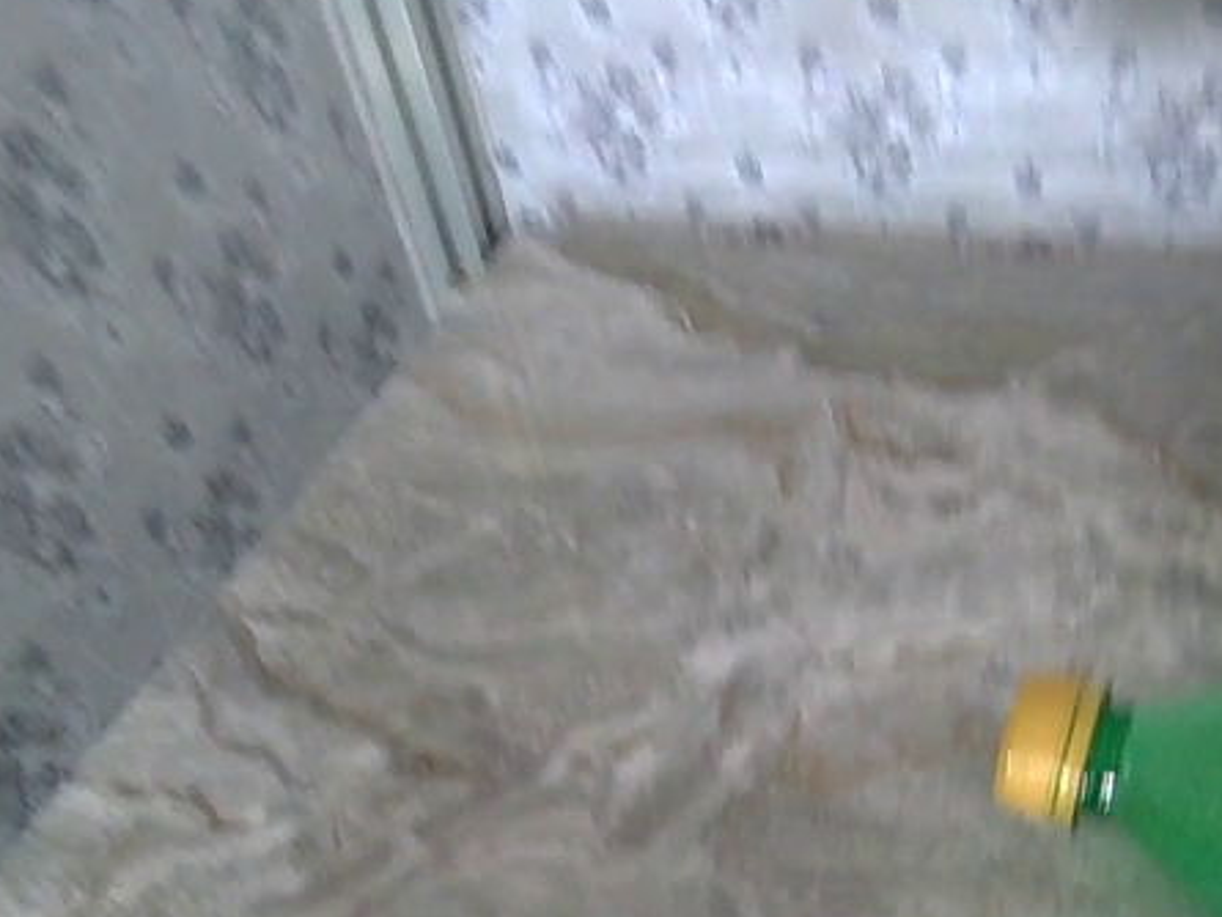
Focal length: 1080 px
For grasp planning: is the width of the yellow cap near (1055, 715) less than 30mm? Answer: Yep.
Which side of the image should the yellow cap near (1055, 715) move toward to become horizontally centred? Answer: left
